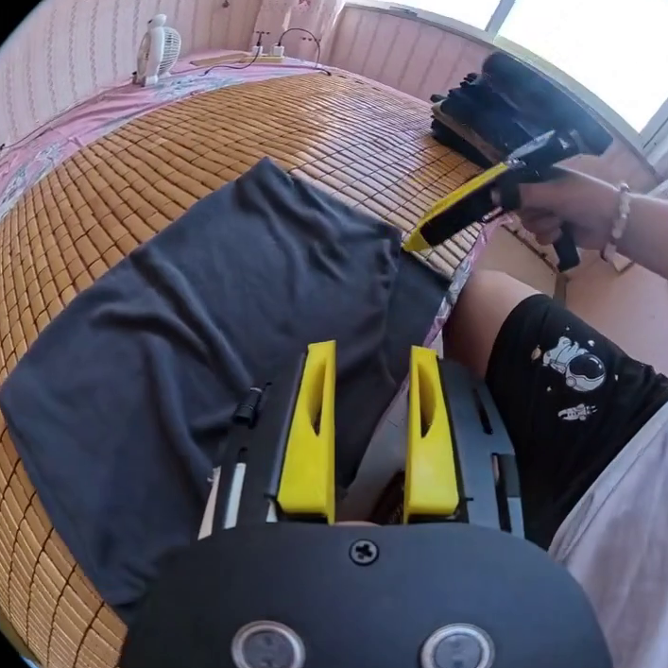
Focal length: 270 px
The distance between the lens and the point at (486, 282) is twelve inches.
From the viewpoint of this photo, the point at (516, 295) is eleven inches away.
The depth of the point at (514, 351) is nine inches.
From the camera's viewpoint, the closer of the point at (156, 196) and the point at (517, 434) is the point at (517, 434).
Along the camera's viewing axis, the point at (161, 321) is eight inches out.
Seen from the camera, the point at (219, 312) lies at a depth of nine inches.
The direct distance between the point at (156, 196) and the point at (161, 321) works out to eight inches.
